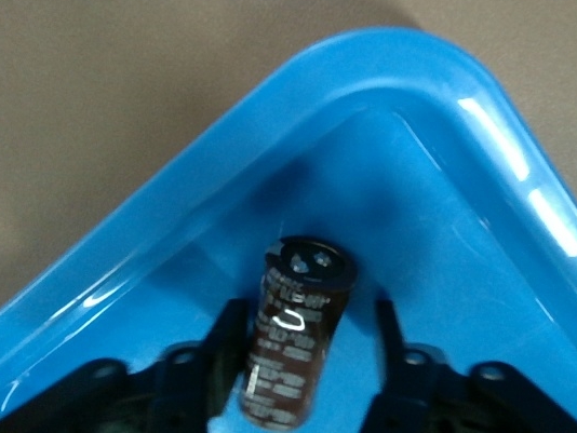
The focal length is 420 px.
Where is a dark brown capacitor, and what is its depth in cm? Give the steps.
Pixel: (298, 336)
Opposite edges: (255, 322), (328, 346)
Size in pixels = sqrt((328 - 255)^2 + (346 - 322)^2) = 77 px
Physical size: about 2.4 cm
Distance = focal length * physical size / size in pixels = 420 * 2.4 / 77 = 13.1 cm
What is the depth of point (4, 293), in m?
0.16
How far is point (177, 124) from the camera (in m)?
0.13
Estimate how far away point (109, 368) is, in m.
0.11
